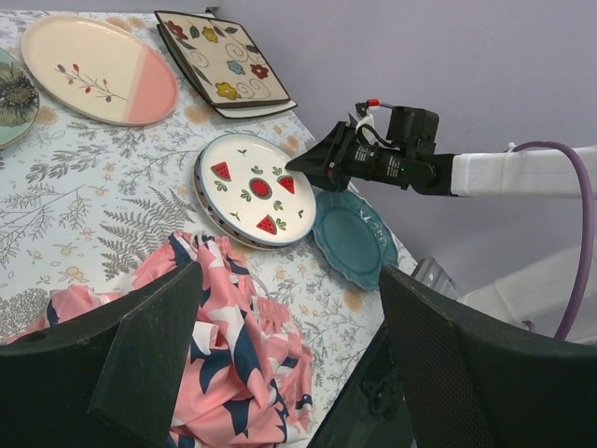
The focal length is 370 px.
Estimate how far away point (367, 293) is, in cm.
63.5
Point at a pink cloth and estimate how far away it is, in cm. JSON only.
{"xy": [245, 386], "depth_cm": 33.2}
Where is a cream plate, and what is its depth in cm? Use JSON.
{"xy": [266, 201], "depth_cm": 57.9}
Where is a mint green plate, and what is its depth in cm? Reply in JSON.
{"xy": [351, 233], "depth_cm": 68.2}
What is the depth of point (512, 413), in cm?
6.0
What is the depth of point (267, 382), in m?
0.351
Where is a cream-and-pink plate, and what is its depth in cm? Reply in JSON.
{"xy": [91, 64], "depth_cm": 52.6}
